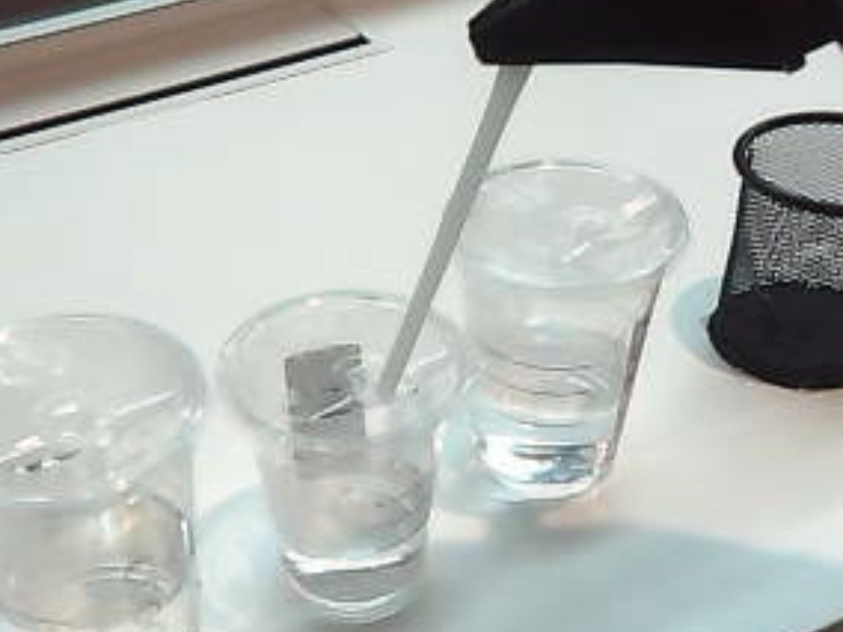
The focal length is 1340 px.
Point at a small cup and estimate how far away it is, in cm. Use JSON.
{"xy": [345, 458], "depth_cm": 46.8}
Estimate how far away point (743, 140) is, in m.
0.62
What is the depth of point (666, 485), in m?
0.59
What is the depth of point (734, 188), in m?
0.78
